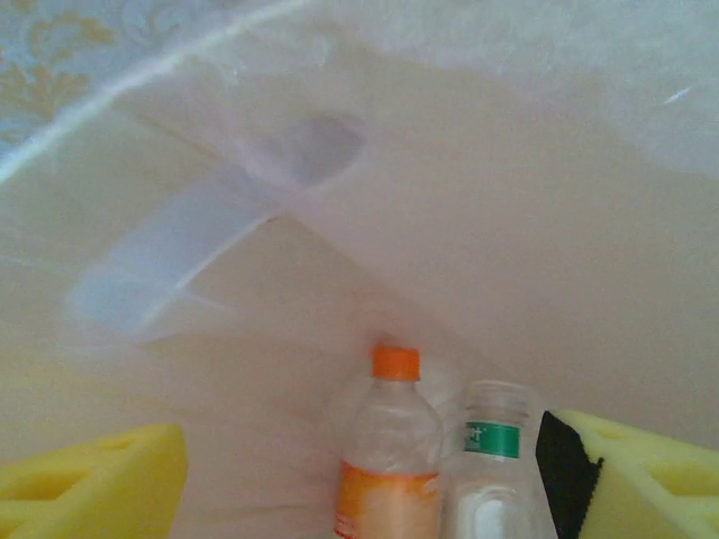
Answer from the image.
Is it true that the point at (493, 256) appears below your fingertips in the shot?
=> No.
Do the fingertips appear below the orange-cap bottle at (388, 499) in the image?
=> No.
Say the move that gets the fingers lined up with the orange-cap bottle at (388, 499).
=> The planar move that aligns the end effector with the orange-cap bottle at (388, 499) is 1.1 cm to the right and 8.0 cm down.
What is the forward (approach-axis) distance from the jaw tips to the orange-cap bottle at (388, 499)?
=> Moving straight along its axis, the tool tip reaches the level of the orange-cap bottle at (388, 499) after 4.4 cm.
